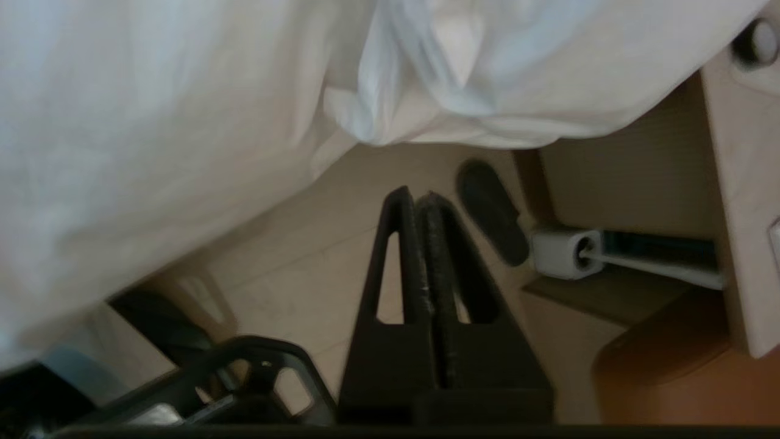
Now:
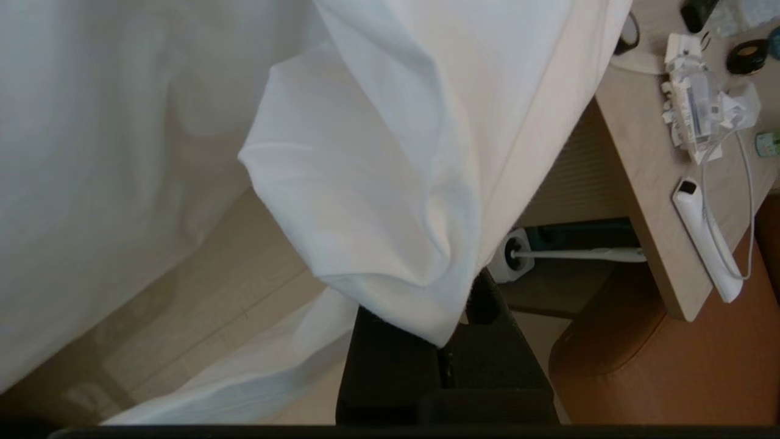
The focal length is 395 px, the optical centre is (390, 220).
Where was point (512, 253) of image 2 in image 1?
[581, 253]
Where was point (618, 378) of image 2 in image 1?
[661, 392]
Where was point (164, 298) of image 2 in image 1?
[262, 223]
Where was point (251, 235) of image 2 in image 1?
[341, 184]
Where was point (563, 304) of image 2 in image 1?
[623, 312]
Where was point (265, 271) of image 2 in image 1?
[347, 218]
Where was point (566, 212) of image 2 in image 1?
[649, 223]
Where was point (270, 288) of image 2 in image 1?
[348, 234]
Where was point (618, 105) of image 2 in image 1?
[732, 124]
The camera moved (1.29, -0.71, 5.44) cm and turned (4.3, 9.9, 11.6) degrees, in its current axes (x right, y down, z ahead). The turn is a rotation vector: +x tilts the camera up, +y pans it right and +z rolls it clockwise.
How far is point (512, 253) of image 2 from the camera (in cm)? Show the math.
Same point in image 1: (581, 253)
Lens distortion: small
Without the rotation = (581, 253) rotated by (-4.3, -9.9, -11.6) degrees = (509, 250)
Parallax in x = 509 − 512 = -3 px, too small to triangulate
Estimated depth ≈ 92.6 cm
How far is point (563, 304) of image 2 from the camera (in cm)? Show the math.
Same point in image 1: (623, 312)
Lens distortion: small
Without the rotation = (623, 312) rotated by (-4.3, -9.9, -11.6) degrees = (557, 295)
Parallax in y = 295 − 304 = -9 px, too small to triangulate
Estimated depth ≈ 77.2 cm
